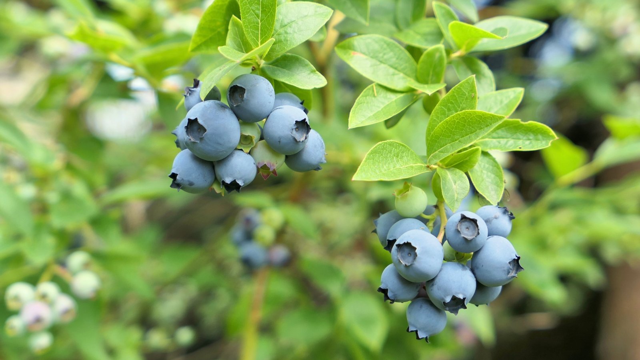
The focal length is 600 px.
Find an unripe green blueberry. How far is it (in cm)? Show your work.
Pixel: (267, 159)
Opposite edges: (257, 143), (277, 175)
Size in pixels = sqrt((277 - 257)^2 + (175 - 143)^2) = 38 px
Actual size: about 1.0 cm
Distance = focal length * actual size / size in pixels = 600 * 1.0 / 38 = 15.8 cm
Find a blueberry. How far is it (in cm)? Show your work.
Pixel: (212, 131)
Opposite edges: (209, 101), (215, 160)
Size in pixels = sqrt((215 - 209)^2 + (160 - 101)^2) = 59 px
Actual size: about 1.5 cm
Distance = focal length * actual size / size in pixels = 600 * 1.5 / 59 = 15.3 cm
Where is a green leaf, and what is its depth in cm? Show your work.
Pixel: (379, 60)
Opposite edges: (340, 43), (415, 76)
Size in pixels = sqrt((415 - 340)^2 + (76 - 43)^2) = 82 px
Actual size: about 2.5 cm
Distance = focal length * actual size / size in pixels = 600 * 2.5 / 82 = 18.3 cm
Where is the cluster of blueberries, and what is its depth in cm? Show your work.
Pixel: (242, 136)
Opposite edges: (178, 147), (309, 123)
Size in pixels = sqrt((309 - 178)^2 + (147 - 123)^2) = 133 px
Actual size: about 3.4 cm
Distance = focal length * actual size / size in pixels = 600 * 3.4 / 133 = 15.3 cm
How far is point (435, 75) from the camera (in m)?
0.184
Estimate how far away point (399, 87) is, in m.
0.180
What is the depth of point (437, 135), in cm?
16.3
